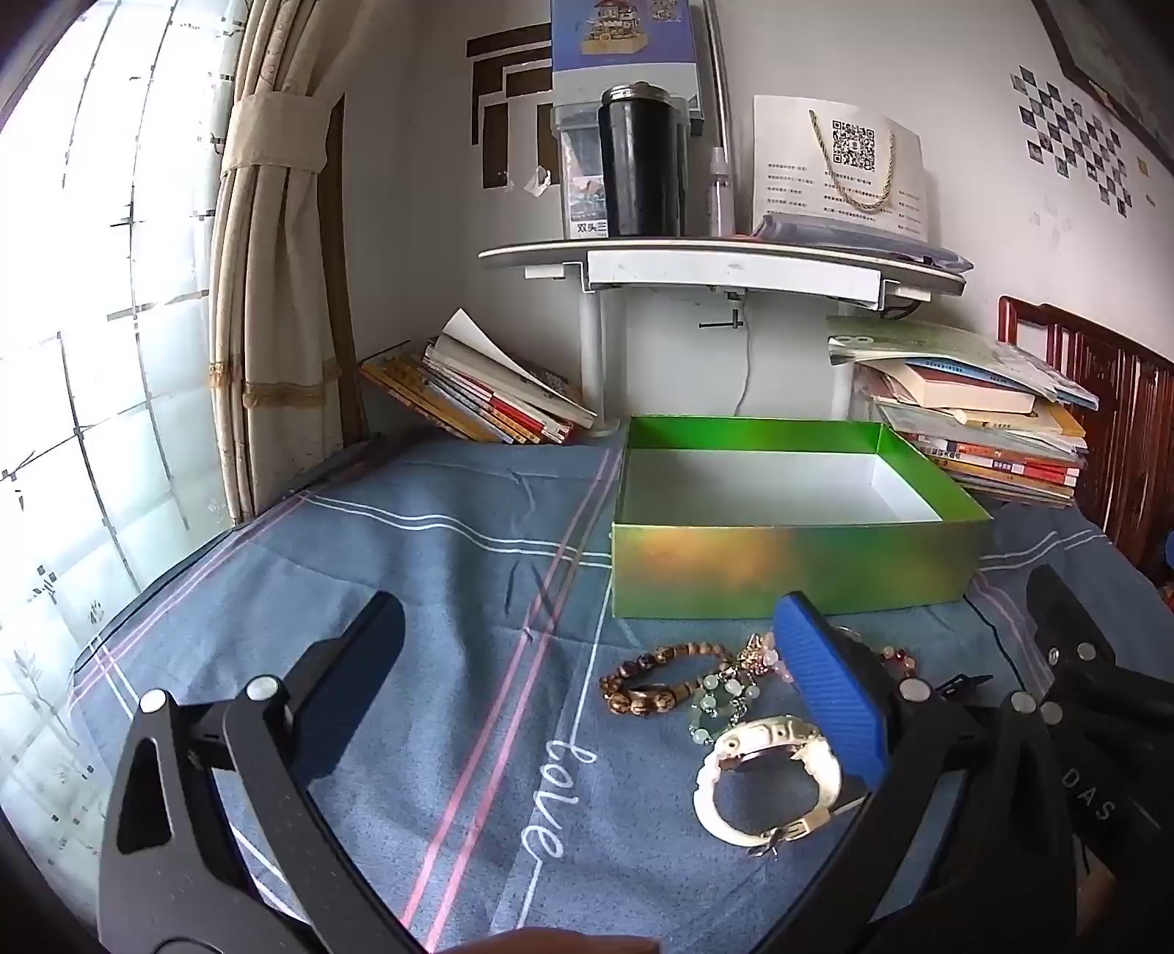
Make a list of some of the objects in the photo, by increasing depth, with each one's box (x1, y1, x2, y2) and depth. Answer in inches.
- white wristwatch: [693, 715, 842, 849], 6.1 in
- brown bead bracelet: [599, 642, 732, 716], 8.2 in
- black tumbler: [599, 82, 683, 238], 12.7 in
- book: [826, 316, 1098, 409], 14.7 in
- white paper bag: [754, 95, 927, 241], 14.9 in
- beige curtain: [210, 0, 386, 522], 15.4 in
- green open box: [613, 416, 991, 619], 15.5 in
- book: [426, 310, 596, 429], 20.1 in
- book: [423, 355, 572, 443], 21.8 in
- book: [423, 367, 540, 443], 21.9 in
- book: [360, 357, 497, 443], 22.4 in

